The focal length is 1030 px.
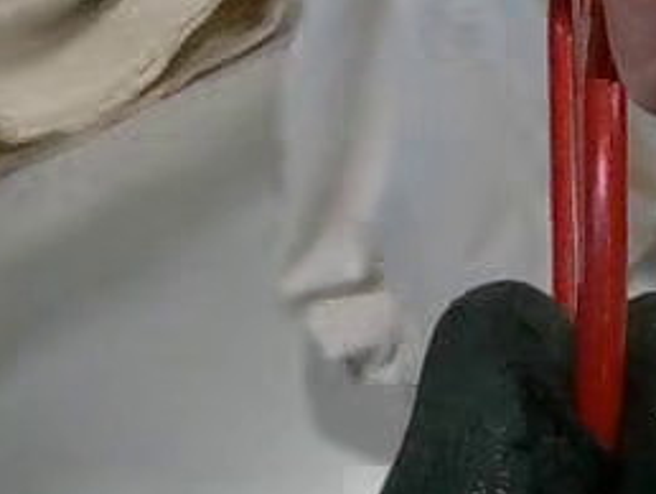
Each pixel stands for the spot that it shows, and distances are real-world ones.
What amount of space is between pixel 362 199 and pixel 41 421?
0.548 feet

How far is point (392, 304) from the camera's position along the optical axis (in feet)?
0.906

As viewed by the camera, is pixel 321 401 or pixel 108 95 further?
pixel 108 95

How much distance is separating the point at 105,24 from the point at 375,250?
1.387 ft

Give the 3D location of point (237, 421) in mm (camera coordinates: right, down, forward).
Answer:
(-27, 56, 336)

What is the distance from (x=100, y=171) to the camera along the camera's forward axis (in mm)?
507

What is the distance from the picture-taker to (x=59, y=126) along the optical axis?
0.542 meters

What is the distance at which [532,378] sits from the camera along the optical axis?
0.074 m

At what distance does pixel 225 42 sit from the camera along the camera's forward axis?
0.574m

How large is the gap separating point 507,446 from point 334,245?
206mm

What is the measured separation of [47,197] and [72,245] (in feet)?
0.176

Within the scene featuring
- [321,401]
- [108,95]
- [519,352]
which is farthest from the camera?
[108,95]

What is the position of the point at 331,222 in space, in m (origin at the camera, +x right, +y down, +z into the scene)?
(0.002, -0.006, 0.266)

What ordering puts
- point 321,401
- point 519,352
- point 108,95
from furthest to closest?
point 108,95 → point 321,401 → point 519,352

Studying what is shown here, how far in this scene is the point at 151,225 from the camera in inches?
17.76

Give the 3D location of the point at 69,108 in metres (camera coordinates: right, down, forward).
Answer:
(-0.129, -0.070, 0.556)

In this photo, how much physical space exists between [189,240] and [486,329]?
1.177ft

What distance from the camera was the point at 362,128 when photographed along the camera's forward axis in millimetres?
240

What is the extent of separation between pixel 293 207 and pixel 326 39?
0.056 m

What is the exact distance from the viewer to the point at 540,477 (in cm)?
6.4

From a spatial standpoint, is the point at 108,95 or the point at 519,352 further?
the point at 108,95

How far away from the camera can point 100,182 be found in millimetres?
497
